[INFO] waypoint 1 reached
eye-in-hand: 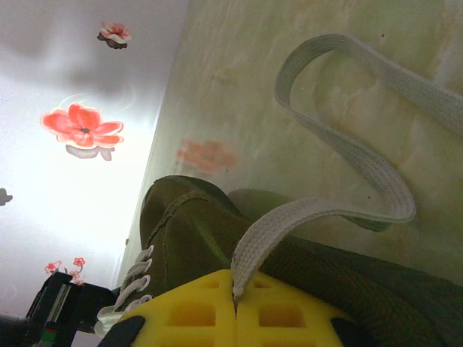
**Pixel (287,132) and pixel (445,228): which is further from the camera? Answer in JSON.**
{"estimate": "pixel (287,132)"}

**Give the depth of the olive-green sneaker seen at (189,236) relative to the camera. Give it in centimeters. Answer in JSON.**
{"estimate_cm": 13.0}

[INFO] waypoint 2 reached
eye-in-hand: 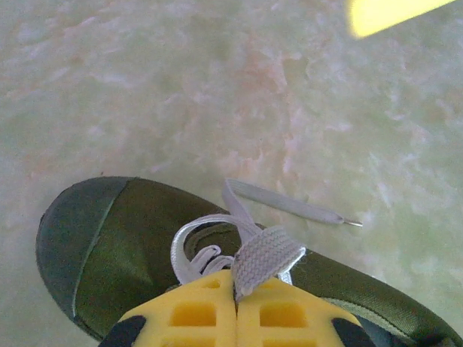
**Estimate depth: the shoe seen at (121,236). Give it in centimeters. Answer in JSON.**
{"estimate_cm": 17.7}

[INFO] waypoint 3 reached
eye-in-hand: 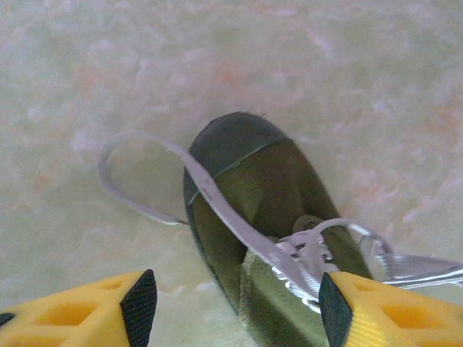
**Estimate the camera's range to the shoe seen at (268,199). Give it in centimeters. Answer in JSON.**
{"estimate_cm": 19.7}

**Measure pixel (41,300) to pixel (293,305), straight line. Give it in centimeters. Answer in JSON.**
{"estimate_cm": 14.1}

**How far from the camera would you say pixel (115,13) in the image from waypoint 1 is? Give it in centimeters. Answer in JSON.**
{"estimate_cm": 44.1}

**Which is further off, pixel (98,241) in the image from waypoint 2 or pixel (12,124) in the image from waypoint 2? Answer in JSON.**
{"estimate": "pixel (12,124) in the image from waypoint 2"}

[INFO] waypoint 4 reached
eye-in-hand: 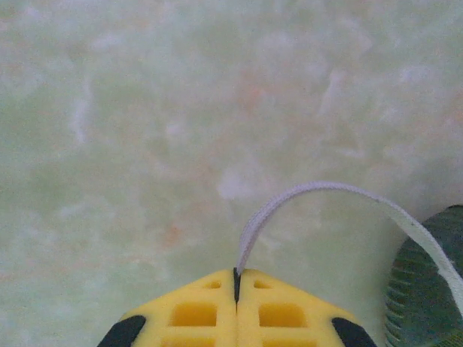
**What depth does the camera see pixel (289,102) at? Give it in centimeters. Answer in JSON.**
{"estimate_cm": 16.8}

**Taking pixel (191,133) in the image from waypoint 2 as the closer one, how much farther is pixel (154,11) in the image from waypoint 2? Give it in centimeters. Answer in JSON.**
{"estimate_cm": 5.7}

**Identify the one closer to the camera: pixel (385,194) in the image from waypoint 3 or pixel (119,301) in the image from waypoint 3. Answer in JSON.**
{"estimate": "pixel (119,301) in the image from waypoint 3"}

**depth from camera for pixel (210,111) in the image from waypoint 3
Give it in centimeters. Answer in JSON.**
{"estimate_cm": 25.4}

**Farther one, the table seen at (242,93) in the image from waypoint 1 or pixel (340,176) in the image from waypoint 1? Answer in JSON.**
{"estimate": "table seen at (242,93) in the image from waypoint 1"}

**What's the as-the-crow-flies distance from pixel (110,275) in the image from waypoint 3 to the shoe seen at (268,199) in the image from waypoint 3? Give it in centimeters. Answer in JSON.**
{"estimate_cm": 12.8}

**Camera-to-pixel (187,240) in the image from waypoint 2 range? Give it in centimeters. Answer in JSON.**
{"estimate_cm": 17.5}

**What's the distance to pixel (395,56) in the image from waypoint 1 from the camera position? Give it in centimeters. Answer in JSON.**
{"estimate_cm": 10.8}

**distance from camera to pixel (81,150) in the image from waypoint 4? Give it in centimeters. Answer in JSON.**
{"estimate_cm": 17.0}

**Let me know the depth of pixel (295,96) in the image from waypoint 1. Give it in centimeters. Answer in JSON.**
{"estimate_cm": 16.1}

